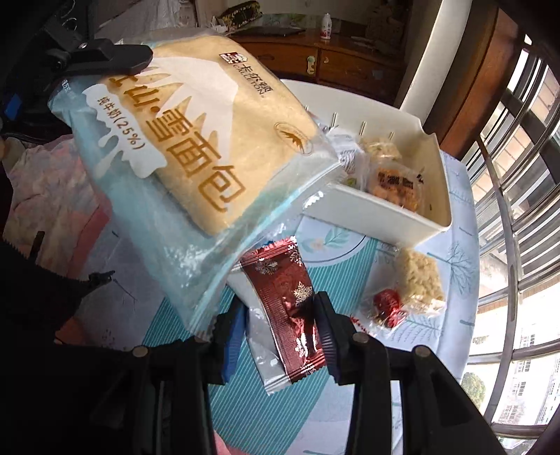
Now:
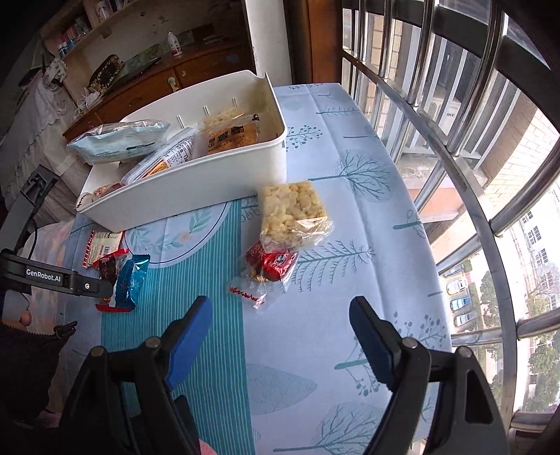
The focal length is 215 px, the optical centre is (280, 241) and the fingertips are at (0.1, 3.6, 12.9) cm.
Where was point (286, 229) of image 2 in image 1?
[421, 299]
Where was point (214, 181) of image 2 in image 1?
[379, 220]
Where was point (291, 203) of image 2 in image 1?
[425, 276]
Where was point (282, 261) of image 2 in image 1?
[401, 317]
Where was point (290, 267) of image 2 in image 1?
[400, 322]
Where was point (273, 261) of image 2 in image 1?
[396, 315]
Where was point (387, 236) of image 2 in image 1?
[454, 326]
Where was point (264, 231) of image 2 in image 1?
[408, 293]
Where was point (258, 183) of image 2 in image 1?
[403, 241]
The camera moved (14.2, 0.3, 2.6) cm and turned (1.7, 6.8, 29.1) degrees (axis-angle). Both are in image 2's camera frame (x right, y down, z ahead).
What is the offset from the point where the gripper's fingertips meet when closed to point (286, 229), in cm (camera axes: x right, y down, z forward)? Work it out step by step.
Same point in image 1: (421, 299)
Lens distortion: too large to triangulate
Depth ≈ 18.5 cm
Right of the camera = (x − centre x) × depth ÷ focal length = (286 − 280) × 18.5 ÷ 215 = 0.5 cm
Down from the camera = (y − centre y) × depth ÷ focal length = (229 − 241) × 18.5 ÷ 215 = -1.0 cm
Offset = (right, down, depth) − fingertips = (0.5, -1.0, 18.5) − (0.1, 3.6, 12.9) = (0.4, -4.6, 5.6) cm
If I closed now, would that point be between the fingertips? no
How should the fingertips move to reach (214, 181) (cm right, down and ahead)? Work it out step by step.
Same point in image 1: (379, 220)
Lens distortion: too large to triangulate
Depth ≈ 22.8 cm
Right of the camera ≈ -7.5 cm
Down from the camera ≈ -6.8 cm
Offset = (right, down, depth) − fingertips = (-7.5, -6.8, 22.8) − (0.1, 3.6, 12.9) = (-7.6, -10.4, 9.9) cm
If I closed now, would that point be between the fingertips? no
